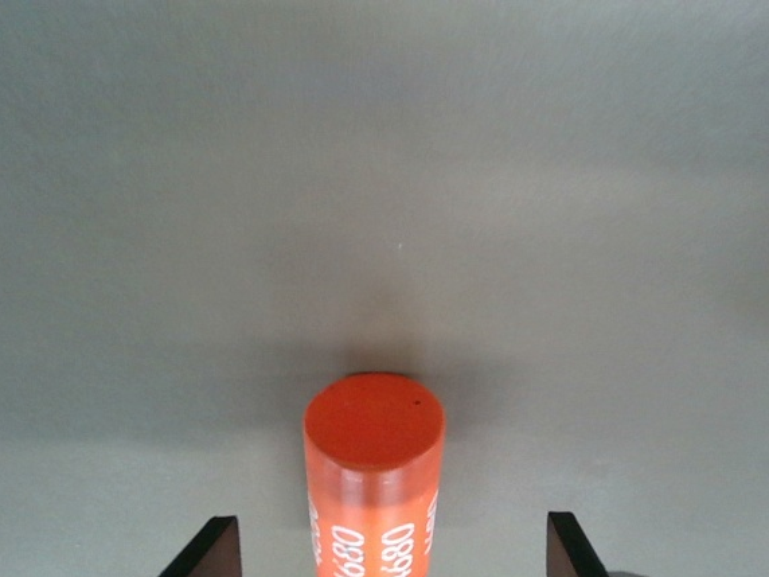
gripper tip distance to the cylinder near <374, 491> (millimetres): 15
